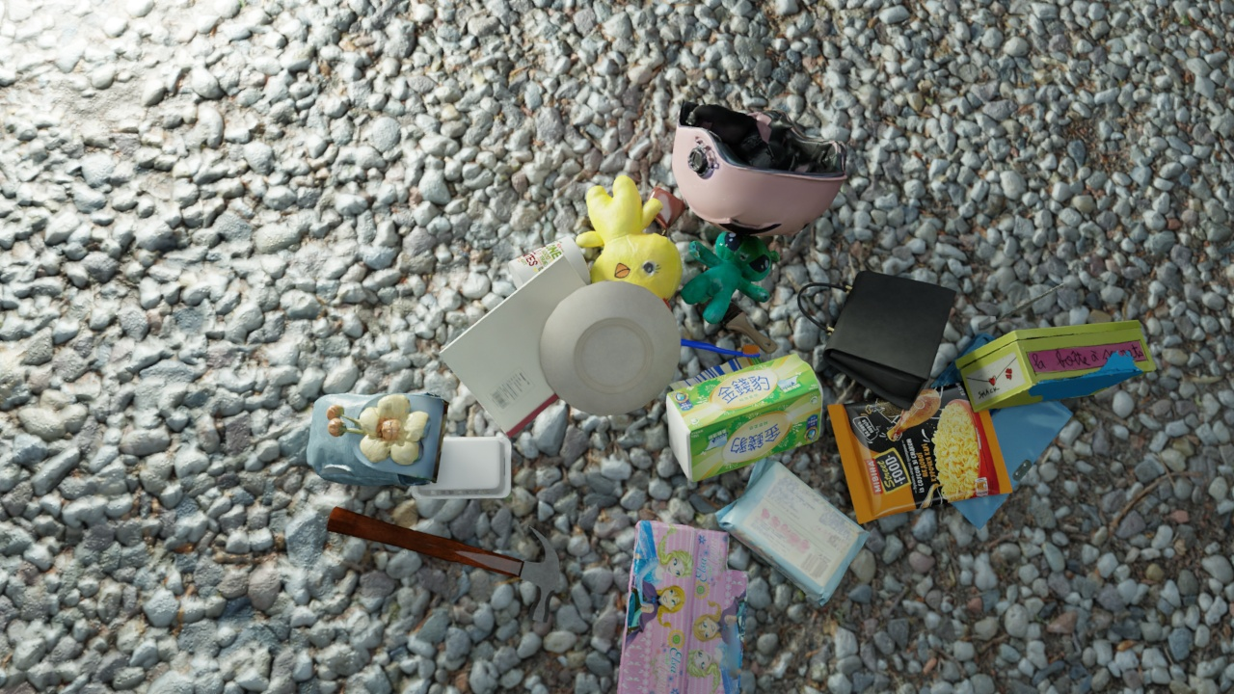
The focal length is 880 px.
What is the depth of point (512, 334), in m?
1.165
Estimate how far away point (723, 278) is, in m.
1.185
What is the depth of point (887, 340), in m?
1.184
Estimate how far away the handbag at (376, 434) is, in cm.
108.4
